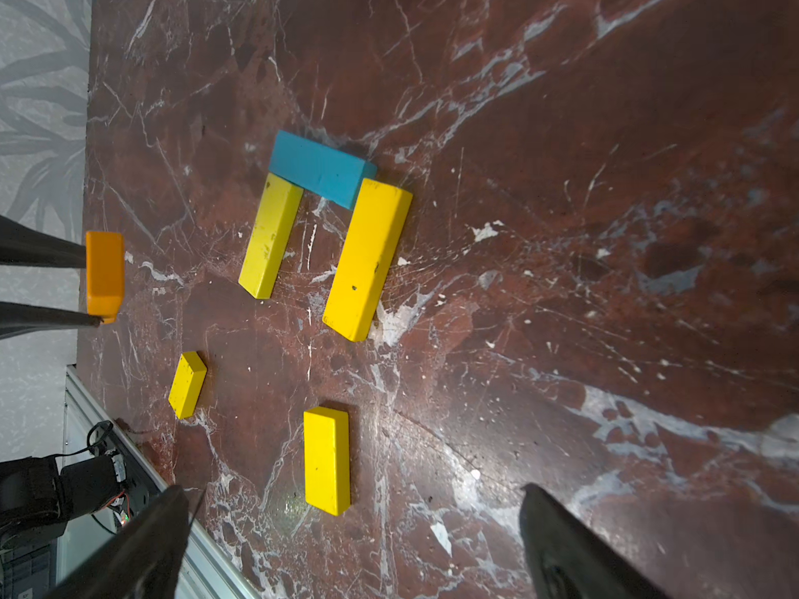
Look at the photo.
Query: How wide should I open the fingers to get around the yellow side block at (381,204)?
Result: 3.2 cm
